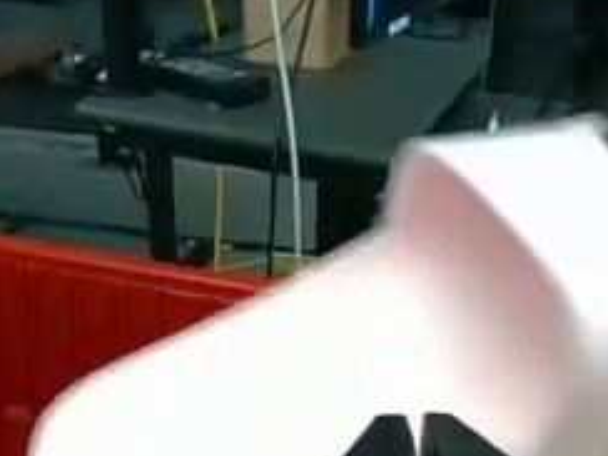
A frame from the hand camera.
Seen from the camera, the surface at column 58, row 13 lies at a depth of 104.6 inches.
The vector from the surface at column 384, row 153 to the surface at column 307, row 218 has a length of 6.4 inches.
The estimated depth of the surface at column 113, row 115 from the camera is 44.2 inches.
The surface at column 384, row 153 lies at roughly 40.6 inches from the camera.
The camera sees the surface at column 397, row 320 at a depth of 7.9 inches.
Straight-line distance, the surface at column 113, row 115 to the surface at column 272, row 160: 9.3 inches.
